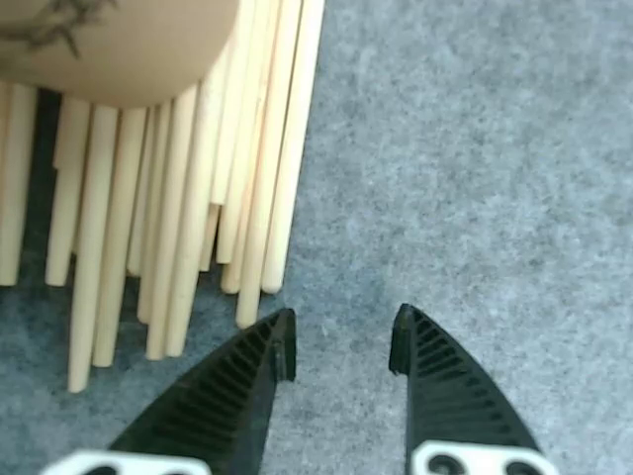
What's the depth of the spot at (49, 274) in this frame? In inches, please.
About 4.4 in from the camera.
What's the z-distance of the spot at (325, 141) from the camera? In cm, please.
Roughly 12.3 cm from the viewpoint.
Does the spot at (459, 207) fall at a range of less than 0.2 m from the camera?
Yes.
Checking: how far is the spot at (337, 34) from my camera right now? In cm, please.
About 12.1 cm.
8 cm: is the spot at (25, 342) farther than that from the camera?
Yes.
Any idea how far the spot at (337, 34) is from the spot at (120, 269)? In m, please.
Estimated: 0.085 m.
